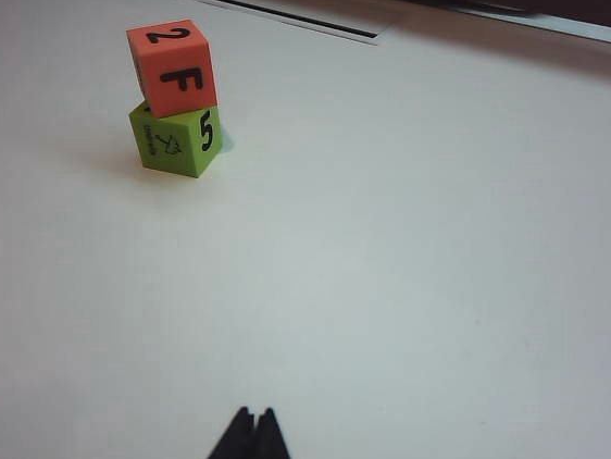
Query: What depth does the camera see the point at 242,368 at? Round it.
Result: approximately 28 cm
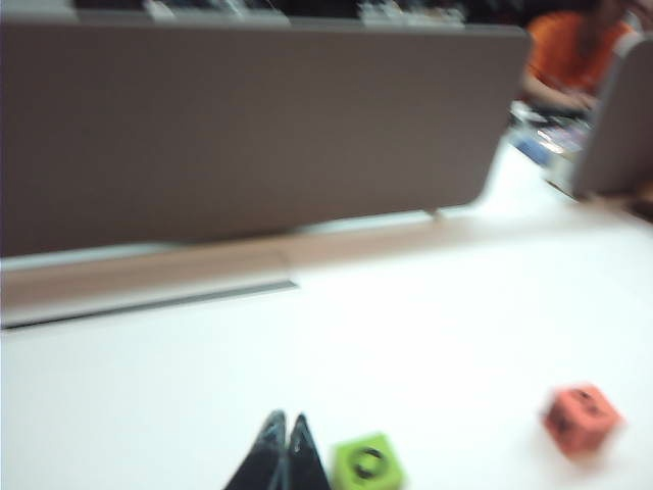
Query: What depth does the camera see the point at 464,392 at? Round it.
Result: approximately 55 cm
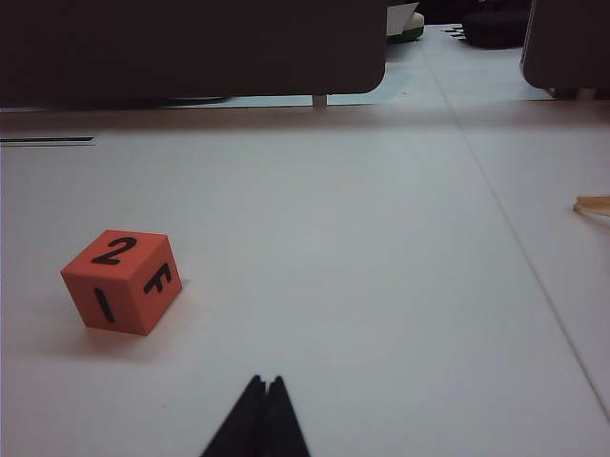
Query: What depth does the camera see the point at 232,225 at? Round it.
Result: approximately 42 cm
